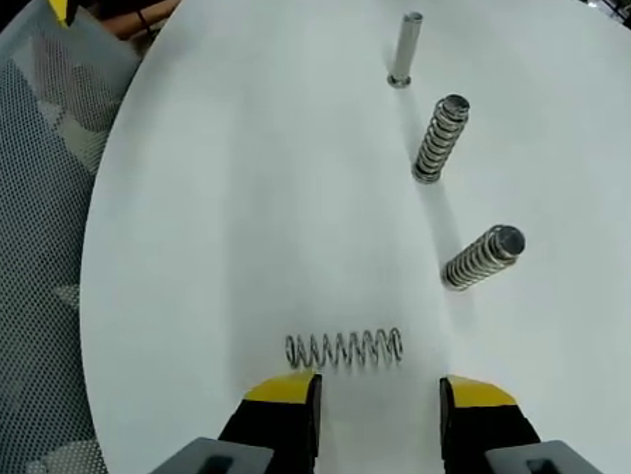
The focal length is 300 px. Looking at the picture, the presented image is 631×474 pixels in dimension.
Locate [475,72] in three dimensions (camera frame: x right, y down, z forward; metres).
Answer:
(0.124, -0.139, 0.192)

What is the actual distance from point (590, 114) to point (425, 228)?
23.1cm

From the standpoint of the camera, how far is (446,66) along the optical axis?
0.195m

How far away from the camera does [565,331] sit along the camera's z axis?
0.392ft

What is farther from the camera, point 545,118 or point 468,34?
point 468,34

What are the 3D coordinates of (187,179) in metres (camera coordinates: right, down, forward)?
(-0.083, -0.036, 0.175)

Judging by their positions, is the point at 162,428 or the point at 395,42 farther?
the point at 395,42

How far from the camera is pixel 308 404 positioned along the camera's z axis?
83mm

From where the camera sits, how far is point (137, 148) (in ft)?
0.634

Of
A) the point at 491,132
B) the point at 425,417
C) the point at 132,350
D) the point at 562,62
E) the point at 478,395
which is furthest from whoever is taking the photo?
the point at 562,62

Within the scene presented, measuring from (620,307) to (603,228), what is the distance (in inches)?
2.34

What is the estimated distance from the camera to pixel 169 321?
14.6 cm

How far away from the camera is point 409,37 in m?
0.147

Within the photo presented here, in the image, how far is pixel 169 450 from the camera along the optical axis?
0.120 metres

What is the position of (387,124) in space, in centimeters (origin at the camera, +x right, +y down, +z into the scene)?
(4.3, -7.2, 17.6)

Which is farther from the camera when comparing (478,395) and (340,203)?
(340,203)

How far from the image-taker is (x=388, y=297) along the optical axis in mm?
139

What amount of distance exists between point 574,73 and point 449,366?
1.097ft

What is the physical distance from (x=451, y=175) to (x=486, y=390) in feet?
0.407

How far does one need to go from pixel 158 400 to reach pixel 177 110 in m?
0.198

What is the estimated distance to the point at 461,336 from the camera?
0.128 meters

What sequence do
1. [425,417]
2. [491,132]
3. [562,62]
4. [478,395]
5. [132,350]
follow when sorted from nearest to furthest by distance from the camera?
[478,395] < [425,417] < [132,350] < [491,132] < [562,62]

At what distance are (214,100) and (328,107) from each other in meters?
0.088
